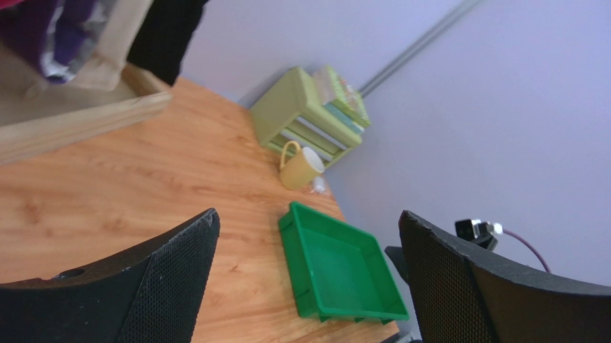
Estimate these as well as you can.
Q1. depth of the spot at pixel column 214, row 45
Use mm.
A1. 737

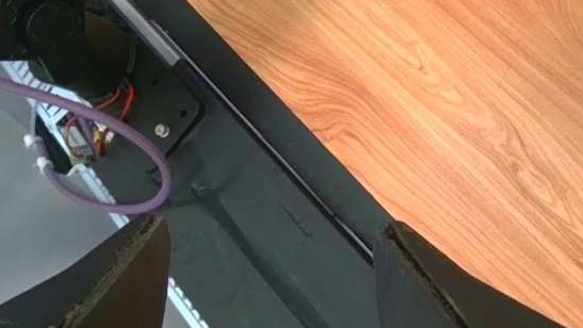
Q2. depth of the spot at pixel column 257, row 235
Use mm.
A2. 480

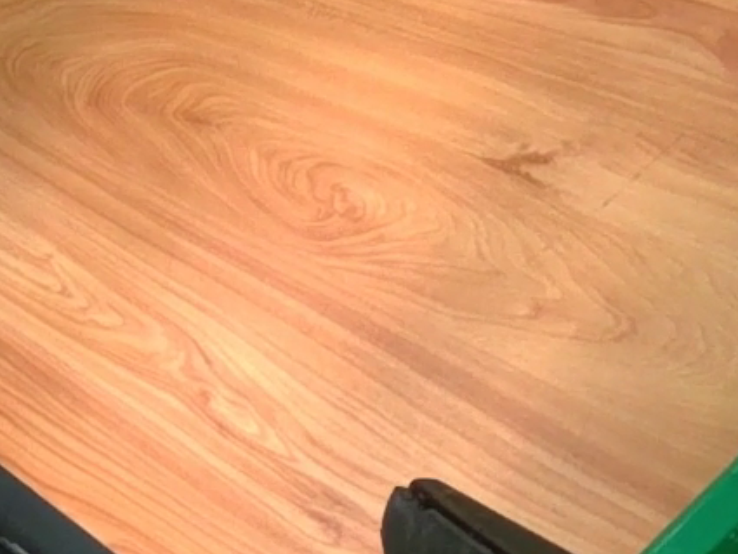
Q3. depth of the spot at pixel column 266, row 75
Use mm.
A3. 469

